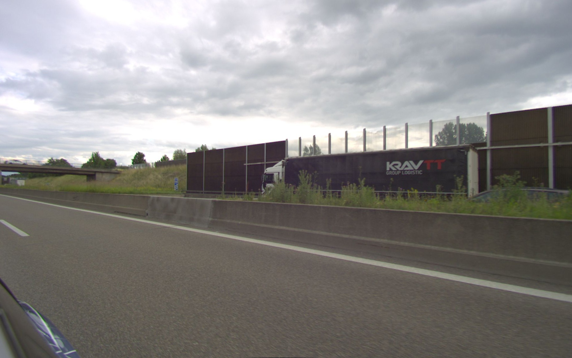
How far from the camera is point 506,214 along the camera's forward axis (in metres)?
5.25

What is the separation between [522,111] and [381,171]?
11203mm

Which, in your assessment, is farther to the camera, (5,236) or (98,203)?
(98,203)

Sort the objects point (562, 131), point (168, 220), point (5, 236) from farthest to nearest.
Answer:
point (562, 131), point (168, 220), point (5, 236)

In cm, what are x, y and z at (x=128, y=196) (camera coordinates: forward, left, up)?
(1456, 749, -88)

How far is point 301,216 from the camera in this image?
24.4ft

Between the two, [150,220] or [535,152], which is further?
[535,152]

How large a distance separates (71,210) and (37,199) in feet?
49.8

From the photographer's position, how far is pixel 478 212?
5.87 meters

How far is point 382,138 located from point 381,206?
2260 centimetres

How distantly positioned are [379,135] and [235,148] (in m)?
20.7

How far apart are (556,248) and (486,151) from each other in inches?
536

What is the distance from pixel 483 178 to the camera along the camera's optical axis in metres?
16.0

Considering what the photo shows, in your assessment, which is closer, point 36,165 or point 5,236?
point 5,236

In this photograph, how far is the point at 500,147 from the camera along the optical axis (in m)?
15.6

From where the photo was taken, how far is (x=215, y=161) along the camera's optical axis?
44.6 meters

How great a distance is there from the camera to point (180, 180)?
60496 mm

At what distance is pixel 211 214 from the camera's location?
987 centimetres

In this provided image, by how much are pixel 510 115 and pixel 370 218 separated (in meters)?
21.6

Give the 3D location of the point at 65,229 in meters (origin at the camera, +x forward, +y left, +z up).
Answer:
(10.07, 7.32, -1.70)

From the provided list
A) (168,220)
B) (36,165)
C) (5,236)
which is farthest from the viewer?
(36,165)

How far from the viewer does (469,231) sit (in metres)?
5.07

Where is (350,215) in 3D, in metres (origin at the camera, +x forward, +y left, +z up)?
(6.57, -1.53, -0.81)
